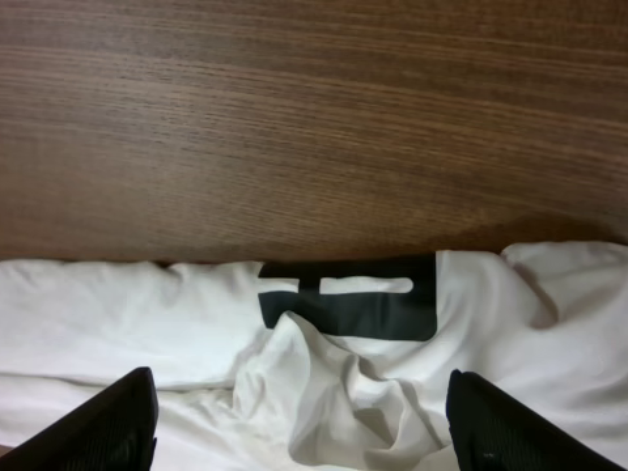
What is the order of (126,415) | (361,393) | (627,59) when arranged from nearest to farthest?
(126,415) < (627,59) < (361,393)

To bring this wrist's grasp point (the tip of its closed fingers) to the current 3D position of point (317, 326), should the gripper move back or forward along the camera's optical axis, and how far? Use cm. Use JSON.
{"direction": "forward", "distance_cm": 11.7}

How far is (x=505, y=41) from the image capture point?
7.06 inches

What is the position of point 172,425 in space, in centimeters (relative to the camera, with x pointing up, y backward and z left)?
(-11.4, -25.2, 8.5)

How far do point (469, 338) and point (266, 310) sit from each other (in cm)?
9.9

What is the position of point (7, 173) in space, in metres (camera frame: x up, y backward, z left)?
(0.038, -0.257, 0.189)

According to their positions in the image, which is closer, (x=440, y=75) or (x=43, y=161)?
(x=440, y=75)

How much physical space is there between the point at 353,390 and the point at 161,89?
18.4cm

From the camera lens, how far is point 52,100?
0.24 m

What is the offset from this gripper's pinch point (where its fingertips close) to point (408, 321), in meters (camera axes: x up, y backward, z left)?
(-0.005, -0.103, -0.045)

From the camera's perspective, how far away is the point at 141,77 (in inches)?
8.77

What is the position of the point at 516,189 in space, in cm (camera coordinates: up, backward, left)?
(2.1, -19.0, -9.1)

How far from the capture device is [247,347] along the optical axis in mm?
234

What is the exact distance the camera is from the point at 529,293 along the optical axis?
183 millimetres

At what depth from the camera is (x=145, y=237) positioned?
0.797 ft

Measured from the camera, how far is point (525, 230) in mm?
193

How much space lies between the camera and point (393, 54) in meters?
0.19

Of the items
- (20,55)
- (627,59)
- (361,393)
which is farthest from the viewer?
(20,55)

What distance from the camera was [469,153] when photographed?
19.2 cm

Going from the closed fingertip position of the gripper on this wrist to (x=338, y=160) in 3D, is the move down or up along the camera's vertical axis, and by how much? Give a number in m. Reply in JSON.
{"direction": "up", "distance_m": 0.071}

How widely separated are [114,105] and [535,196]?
21.9 centimetres

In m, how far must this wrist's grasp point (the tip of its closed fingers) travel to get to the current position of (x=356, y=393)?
0.13

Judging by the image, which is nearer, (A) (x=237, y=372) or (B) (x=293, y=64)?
(B) (x=293, y=64)

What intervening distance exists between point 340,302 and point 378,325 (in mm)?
21

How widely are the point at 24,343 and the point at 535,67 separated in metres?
0.33

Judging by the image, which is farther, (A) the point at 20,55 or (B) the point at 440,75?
(A) the point at 20,55
